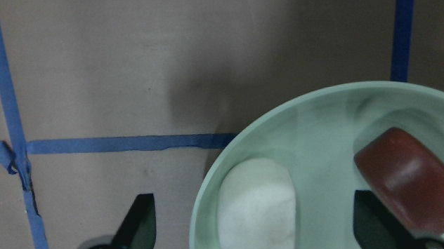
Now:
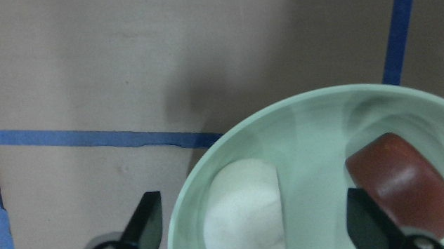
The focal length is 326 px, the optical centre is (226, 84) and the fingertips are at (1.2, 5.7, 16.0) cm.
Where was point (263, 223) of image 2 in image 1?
[274, 220]
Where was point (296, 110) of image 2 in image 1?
[303, 109]
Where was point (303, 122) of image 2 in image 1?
[309, 121]
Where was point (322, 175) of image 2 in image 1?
[332, 170]
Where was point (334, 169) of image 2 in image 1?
[343, 164]
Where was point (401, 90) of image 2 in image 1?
[404, 86]
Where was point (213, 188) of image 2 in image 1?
[227, 188]
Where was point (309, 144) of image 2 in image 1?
[317, 142]
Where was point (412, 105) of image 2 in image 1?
[415, 100]
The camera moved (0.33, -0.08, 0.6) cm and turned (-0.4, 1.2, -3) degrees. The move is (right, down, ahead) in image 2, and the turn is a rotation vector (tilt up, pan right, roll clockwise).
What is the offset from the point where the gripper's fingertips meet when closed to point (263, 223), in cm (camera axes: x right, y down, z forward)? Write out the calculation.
Match in image 1: (274, 220)
Lens distortion: small
With the camera's turn undone = (274, 220) rotated by (0.4, -1.2, 3) degrees = (260, 219)
Shift in y = 219 - 223 = -4 px, too small to triangulate
Estimated depth ≈ 15.9 cm
Right of the camera = (x - centre x) × depth / focal length = (263 - 226) × 15.9 / 326 = 1.8 cm
Down from the camera = (y - centre y) × depth / focal length = (223 - 84) × 15.9 / 326 = 6.8 cm
Offset = (right, down, depth) - fingertips = (1.8, 6.8, 15.9) - (1.2, 5.7, 16.0) = (0.6, 1.1, -0.1) cm
Between the fingers? maybe
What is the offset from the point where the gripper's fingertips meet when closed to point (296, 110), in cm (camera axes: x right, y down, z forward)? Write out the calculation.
Match in image 1: (303, 109)
Lens distortion: small
With the camera's turn undone = (303, 109) rotated by (0.4, -1.2, 3) degrees = (294, 110)
Shift in x = 294 - 296 = -2 px, too small to triangulate
Estimated depth ≈ 16.9 cm
Right of the camera = (x - centre x) × depth / focal length = (296 - 226) × 16.9 / 326 = 3.6 cm
Down from the camera = (y - centre y) × depth / focal length = (110 - 84) × 16.9 / 326 = 1.3 cm
Offset = (right, down, depth) - fingertips = (3.6, 1.3, 16.9) - (1.2, 5.7, 16.0) = (2.4, -4.4, 0.9) cm
Between the fingers? no
